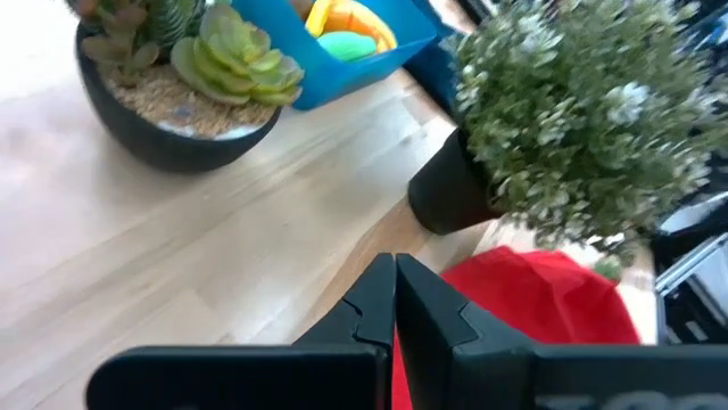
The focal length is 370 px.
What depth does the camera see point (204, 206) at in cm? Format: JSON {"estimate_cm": 22.5}
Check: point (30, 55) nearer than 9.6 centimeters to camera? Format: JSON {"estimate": false}
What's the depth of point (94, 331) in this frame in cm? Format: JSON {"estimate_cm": 16.7}
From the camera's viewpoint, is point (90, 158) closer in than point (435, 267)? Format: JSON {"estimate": true}
